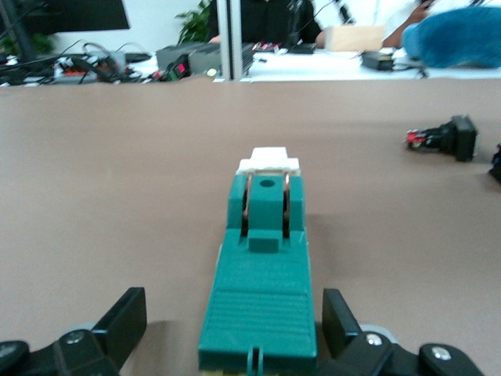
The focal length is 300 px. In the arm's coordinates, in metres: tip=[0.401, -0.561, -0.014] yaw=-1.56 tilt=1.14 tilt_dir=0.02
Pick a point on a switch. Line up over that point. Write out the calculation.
Switch: pixel (263, 258)
Spot straight below the gripper: (233, 306)
Error right in the picture: about 0.017 m
Error up in the picture: about -0.003 m
Picture right, in the arm's axes = (cos(yaw), sin(yaw)) = (cos(-1.56), sin(-1.56)) = (0.011, -1.000)
Picture up, in the arm's axes = (-sin(yaw), cos(yaw)) = (1.000, 0.011)
Move = error right * picture right + error up * picture up = 0.017 * (0.011, -1.000) + (-0.003) * (1.000, 0.011) = (-0.003, -0.017) m
Target = tip + move = (0.401, -0.561) + (-0.003, -0.017) = (0.398, -0.578) m
Distance to move = sqrt((-0.003)^2 + (-0.017)^2) = 0.017 m
Lined up before the move (within 0.02 m)? 0.017 < 0.02, so yes
